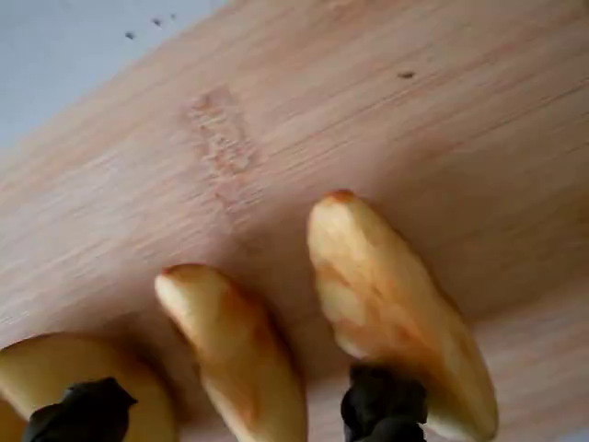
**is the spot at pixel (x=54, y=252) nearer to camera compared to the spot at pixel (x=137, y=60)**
no

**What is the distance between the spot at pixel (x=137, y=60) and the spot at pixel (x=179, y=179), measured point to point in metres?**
0.046 m

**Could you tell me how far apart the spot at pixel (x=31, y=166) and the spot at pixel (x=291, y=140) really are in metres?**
0.111 m

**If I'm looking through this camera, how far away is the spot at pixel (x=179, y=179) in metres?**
0.131 m

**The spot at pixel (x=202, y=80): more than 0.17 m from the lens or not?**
no

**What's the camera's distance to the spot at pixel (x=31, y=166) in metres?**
0.137 m

